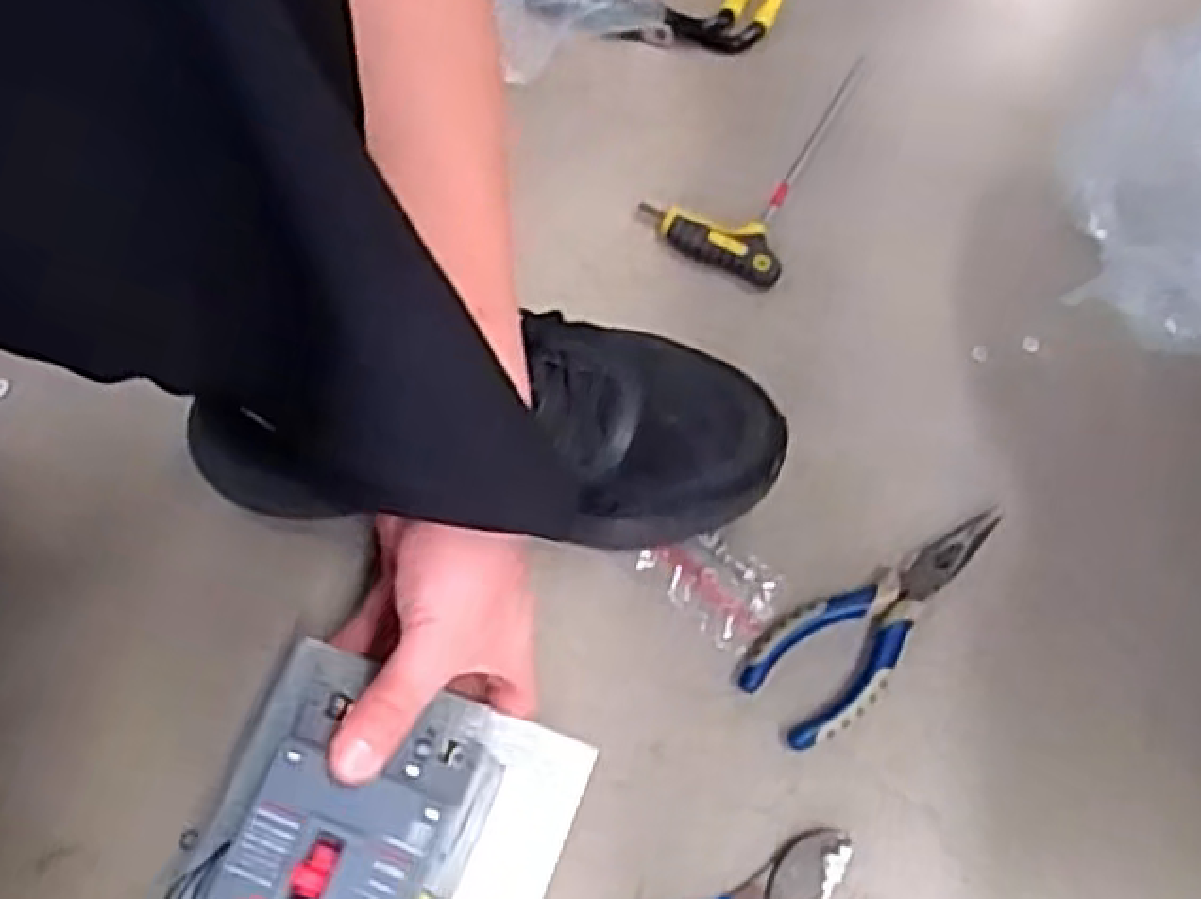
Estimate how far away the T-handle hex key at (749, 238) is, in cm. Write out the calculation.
Opposite edges: (638, 214), (862, 65)
Real size across the view ≈ 16.0 cm
Apparent size = √((862 - 638)² + (214 - 65)²) = 269 px
Focal length ≈ 1140 px
Depth = focal length · real size / apparent size = 1140 · 16.0 / 269 = 67.8 cm
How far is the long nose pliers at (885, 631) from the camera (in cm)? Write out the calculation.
Opposite edges: (996, 510), (787, 746)
Real size across the view ≈ 15.6 cm
Apparent size = √((996 - 787)² + (746 - 510)²) = 315 px
Depth = focal length · real size / apparent size = 1140 · 15.6 / 315 = 56.5 cm
